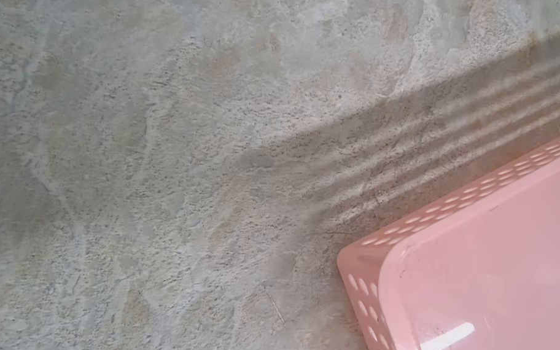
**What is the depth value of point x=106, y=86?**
215 millimeters

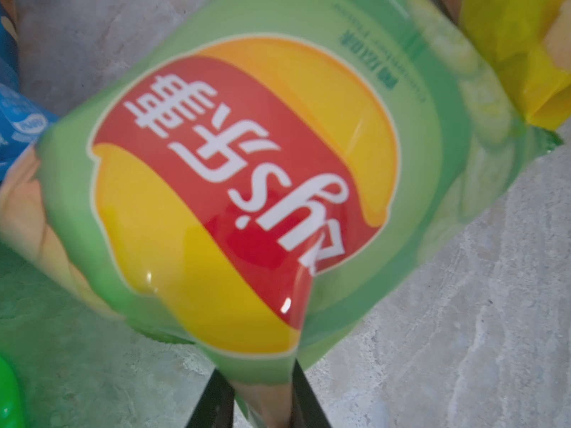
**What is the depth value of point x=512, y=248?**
171 millimeters

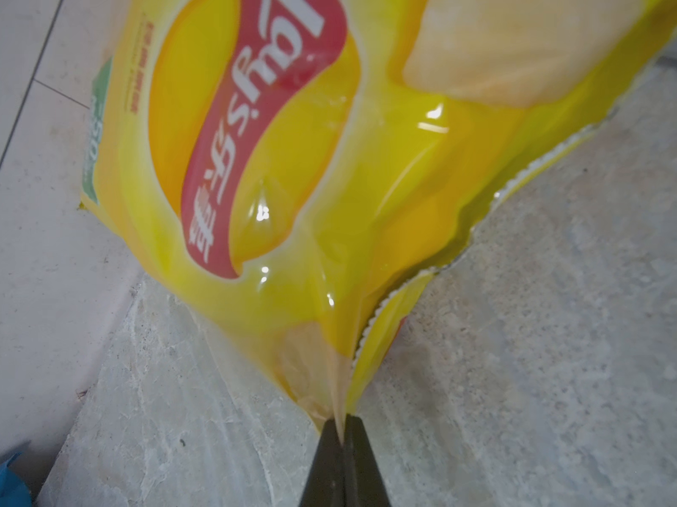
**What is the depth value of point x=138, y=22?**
101 millimeters

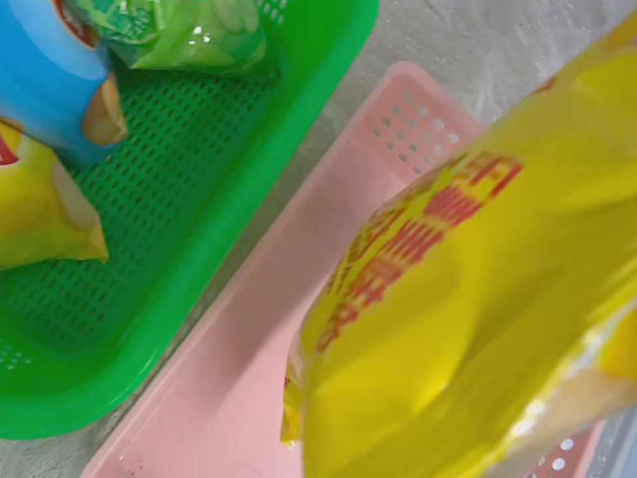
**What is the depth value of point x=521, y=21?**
509 millimeters

